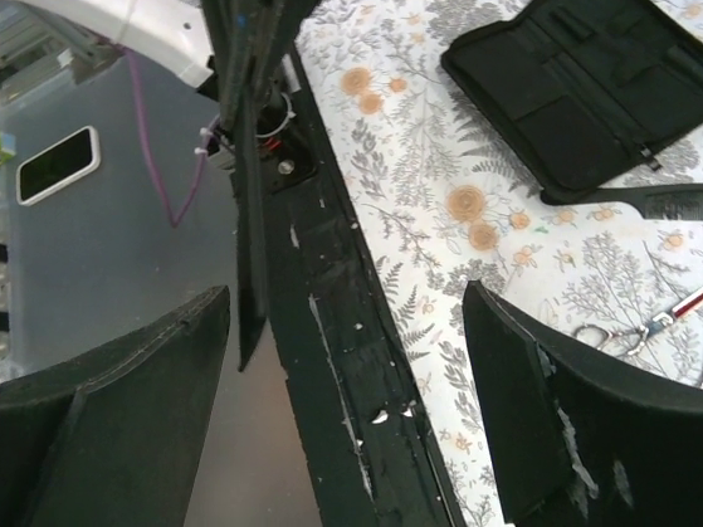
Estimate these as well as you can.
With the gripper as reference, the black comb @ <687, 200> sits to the right.
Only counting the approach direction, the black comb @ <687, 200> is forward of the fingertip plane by 0.231 m.
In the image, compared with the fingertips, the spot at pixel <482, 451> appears lower.
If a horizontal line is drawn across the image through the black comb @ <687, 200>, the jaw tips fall below it.
